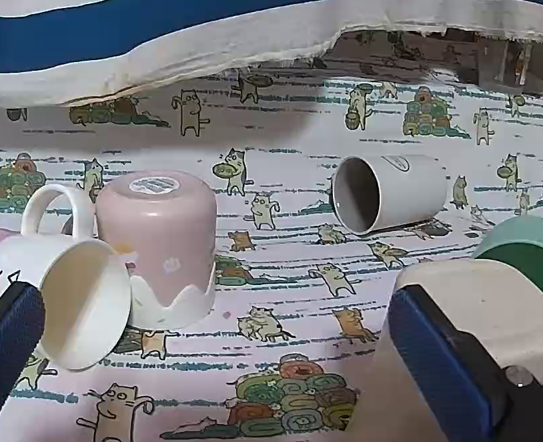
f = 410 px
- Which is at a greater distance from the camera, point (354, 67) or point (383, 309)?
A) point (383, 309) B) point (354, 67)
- B
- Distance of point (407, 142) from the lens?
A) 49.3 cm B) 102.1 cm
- A
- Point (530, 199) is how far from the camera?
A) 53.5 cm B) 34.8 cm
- A
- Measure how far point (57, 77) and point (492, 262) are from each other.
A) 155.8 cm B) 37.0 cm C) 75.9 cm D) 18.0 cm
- B
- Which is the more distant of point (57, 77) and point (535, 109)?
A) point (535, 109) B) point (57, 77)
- A
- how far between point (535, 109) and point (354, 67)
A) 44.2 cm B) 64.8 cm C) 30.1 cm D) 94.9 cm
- C
